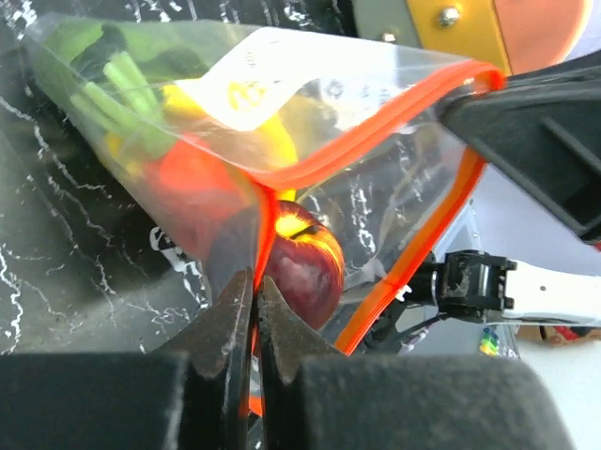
**How far is the dark red apple laterally from where the fingertips are (meters)? Answer in a sentence.**
I need to move sideways to line up with the dark red apple, and the move is 0.024 m to the right.

**Ignoring left-right and up-down, how far ahead of the fingers along the tool axis is the dark red apple (meters)? Answer in a sentence.**
The fingertips would draw even with the dark red apple after a forward move of 0.033 m.

